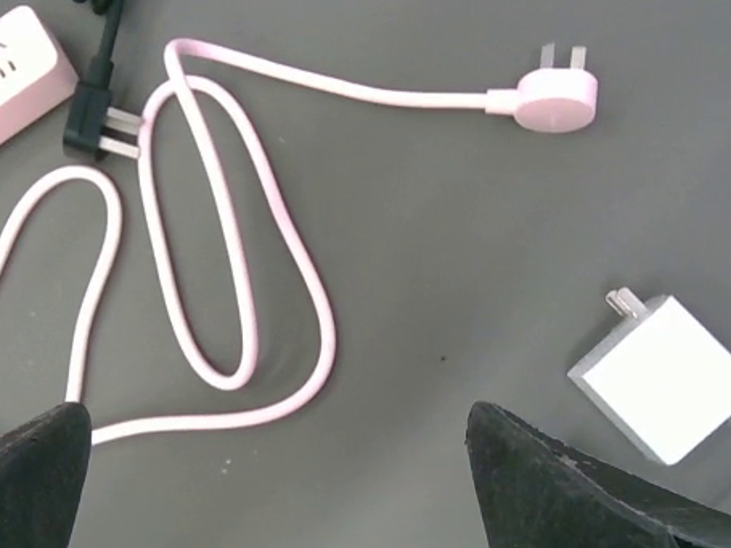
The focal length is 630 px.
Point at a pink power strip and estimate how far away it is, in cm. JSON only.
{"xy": [10, 74], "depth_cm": 31.8}
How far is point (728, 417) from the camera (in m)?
0.28
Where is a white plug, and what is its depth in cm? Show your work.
Position in the image: (659, 376)
Opposite edges: (609, 416), (700, 325)
Size in the image = √((700 − 609)² + (416 − 325)²) = 129 px
Real size ≈ 5.6 cm
Distance from the camera = focal length × real size / size in the image = 630 × 5.6 / 129 = 27.3 cm
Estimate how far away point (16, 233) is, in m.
0.35
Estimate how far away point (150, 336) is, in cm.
33.6
